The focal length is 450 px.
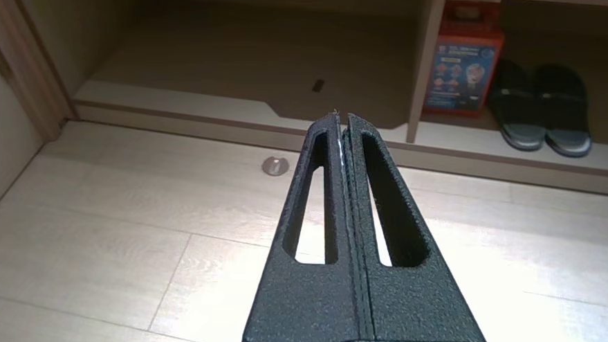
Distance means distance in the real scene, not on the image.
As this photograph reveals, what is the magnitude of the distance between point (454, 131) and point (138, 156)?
0.70m

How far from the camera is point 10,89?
919 millimetres

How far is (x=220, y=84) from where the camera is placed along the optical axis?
1.08m

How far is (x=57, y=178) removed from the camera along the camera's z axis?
989 millimetres

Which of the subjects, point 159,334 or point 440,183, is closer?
point 159,334

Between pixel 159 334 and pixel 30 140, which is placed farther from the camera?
pixel 30 140

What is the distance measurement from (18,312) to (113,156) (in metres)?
0.37

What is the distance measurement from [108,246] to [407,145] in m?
0.63

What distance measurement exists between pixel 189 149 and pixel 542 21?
0.97 metres

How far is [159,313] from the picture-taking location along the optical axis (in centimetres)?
78.7

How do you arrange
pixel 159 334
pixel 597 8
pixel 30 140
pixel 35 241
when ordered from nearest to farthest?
pixel 159 334, pixel 35 241, pixel 30 140, pixel 597 8

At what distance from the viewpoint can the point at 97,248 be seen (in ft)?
2.87

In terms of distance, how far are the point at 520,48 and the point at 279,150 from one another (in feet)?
2.19

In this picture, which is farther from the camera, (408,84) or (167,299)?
(408,84)

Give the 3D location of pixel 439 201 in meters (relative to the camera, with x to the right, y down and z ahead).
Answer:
(0.276, 0.062, 0.926)

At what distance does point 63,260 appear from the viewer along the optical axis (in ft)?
2.82

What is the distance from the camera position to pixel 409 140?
0.93 metres

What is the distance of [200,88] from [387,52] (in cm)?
47.4

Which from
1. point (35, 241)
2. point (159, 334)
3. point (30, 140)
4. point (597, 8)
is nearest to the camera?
point (159, 334)

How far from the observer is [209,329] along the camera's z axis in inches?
30.14

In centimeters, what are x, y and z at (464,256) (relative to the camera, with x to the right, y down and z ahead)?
(29.8, 15.8, 84.6)

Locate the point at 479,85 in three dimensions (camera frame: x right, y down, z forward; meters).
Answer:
(0.362, -0.176, 0.922)

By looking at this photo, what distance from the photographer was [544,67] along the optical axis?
104.7cm
